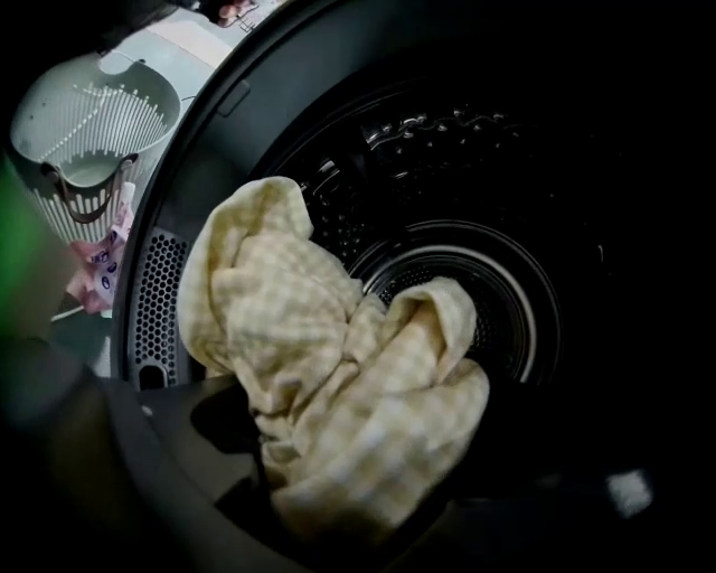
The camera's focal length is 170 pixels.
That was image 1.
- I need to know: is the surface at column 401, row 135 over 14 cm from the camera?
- Yes.
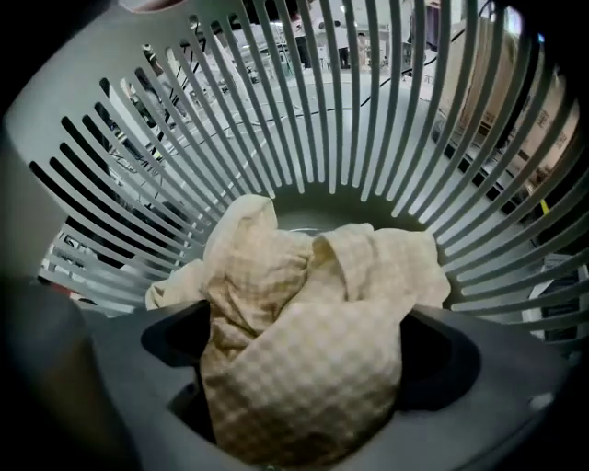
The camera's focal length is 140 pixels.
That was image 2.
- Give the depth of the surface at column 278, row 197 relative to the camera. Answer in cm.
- ~19.4 cm.
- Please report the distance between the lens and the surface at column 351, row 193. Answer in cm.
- ~16.5 cm.
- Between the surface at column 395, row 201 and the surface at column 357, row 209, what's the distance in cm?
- ~5.0 cm.
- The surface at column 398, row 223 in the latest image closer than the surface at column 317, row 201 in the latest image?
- Yes.
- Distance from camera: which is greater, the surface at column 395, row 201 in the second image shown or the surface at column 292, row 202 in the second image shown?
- The surface at column 292, row 202 in the second image shown.
